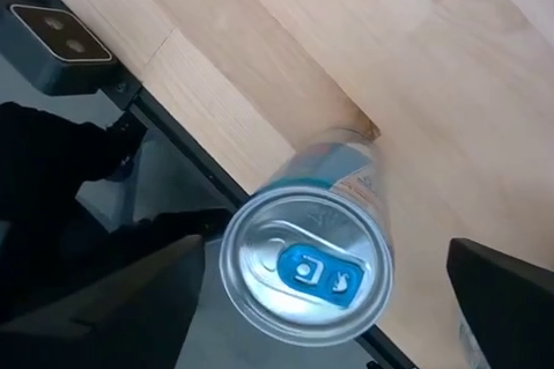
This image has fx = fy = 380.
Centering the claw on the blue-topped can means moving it 0.006 meters left and 0.003 meters down.
